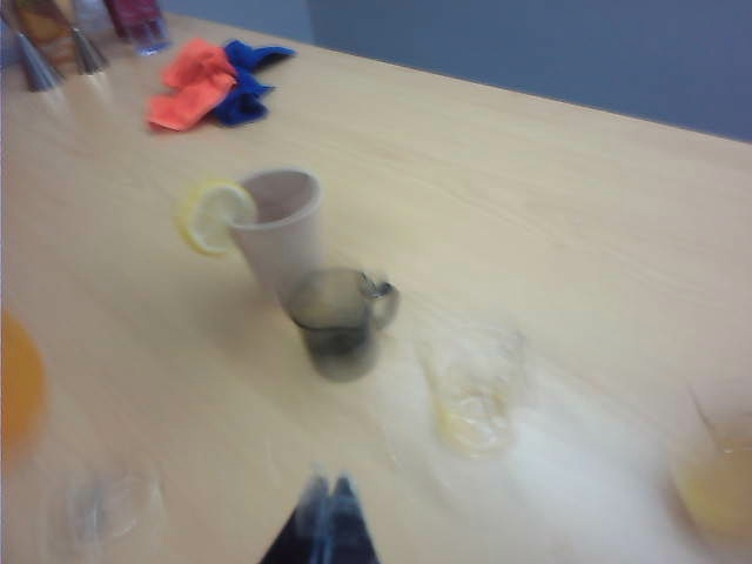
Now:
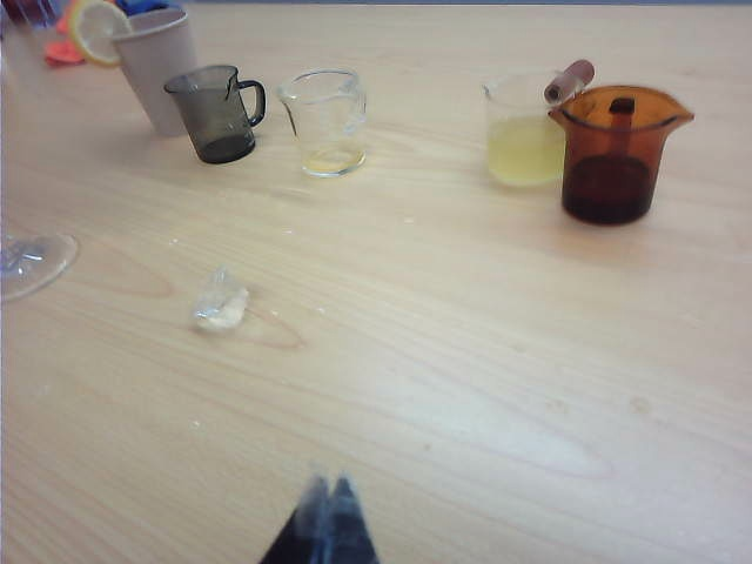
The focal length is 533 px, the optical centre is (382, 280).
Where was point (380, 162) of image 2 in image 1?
[537, 443]
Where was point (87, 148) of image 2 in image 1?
[187, 303]
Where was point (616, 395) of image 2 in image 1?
out of view
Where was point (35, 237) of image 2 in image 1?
[124, 474]
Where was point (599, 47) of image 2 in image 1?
out of view
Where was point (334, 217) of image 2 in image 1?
[480, 558]
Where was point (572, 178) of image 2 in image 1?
out of view
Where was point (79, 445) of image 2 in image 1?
out of view
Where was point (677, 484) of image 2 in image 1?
out of view
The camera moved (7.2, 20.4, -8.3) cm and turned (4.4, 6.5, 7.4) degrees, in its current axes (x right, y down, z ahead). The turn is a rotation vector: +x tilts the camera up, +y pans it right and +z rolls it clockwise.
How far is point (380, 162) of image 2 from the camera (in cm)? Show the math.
Match in image 1: (537, 443)
Lens distortion: small
With the camera's turn undone = (537, 443) rotated by (-4.4, -6.5, -7.4) degrees = (498, 466)
Parallax in y = 466 − 162 = 304 px
Pixels from centre = 466 − 280 = 186 px
Depth = (focal length × move down − pixels from centre × move ahead) / parallax = (533 × 20.4 − 186 × (-8.3)) / 304 = (10873.2 − (-1543.8)) / 304 = 12417 / 304 = 40.8 cm
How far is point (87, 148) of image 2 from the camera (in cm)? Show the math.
Match in image 1: (187, 303)
Lens distortion: small
With the camera's turn undone = (187, 303) rotated by (-4.4, -6.5, -7.4) degrees = (121, 377)
Parallax in y = 377 − 148 = 229 px
Pixels from centre = 377 − 280 = 97 px
Depth = (focal length × move down − pixels from centre × move ahead) / parallax = (533 × 20.4 − 97 × (-8.3)) / 229 = (10873.2 − (-805.1)) / 229 = 11678.3 / 229 = 51.0 cm
